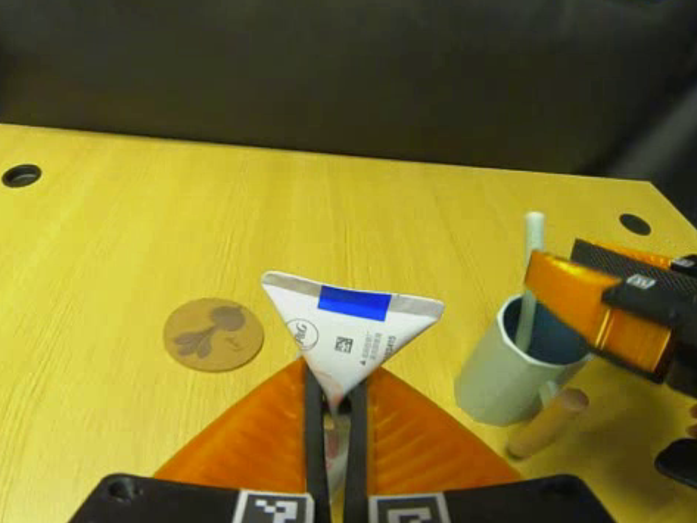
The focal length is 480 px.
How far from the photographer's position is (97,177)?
0.522m

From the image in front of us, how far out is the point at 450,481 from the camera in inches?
3.54

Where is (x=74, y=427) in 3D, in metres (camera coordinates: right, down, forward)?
(-0.199, 0.154, 0.292)

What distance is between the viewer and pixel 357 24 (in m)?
0.517

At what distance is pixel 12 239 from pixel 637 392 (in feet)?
2.218

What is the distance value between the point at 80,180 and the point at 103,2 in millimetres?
259

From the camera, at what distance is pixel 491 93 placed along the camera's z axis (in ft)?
2.015

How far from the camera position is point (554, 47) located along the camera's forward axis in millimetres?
566

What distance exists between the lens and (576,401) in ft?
0.851

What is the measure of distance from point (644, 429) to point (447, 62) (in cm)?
56.3

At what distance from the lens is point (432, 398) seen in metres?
0.376

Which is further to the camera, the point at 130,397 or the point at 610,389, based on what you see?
the point at 610,389

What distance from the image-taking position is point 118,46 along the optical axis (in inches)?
19.35

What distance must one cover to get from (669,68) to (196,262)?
809 mm

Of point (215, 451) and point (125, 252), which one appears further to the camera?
point (125, 252)

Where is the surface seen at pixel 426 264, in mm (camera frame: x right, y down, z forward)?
(84, 5, 505)

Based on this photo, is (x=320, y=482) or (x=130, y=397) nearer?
(x=320, y=482)

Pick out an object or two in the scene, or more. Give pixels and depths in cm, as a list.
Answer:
- white toothpaste tube [347,335]: 14.0 cm
- cup [509,367]: 30.2 cm
- coaster [212,333]: 38.8 cm
- desk [19,321]: 34.7 cm
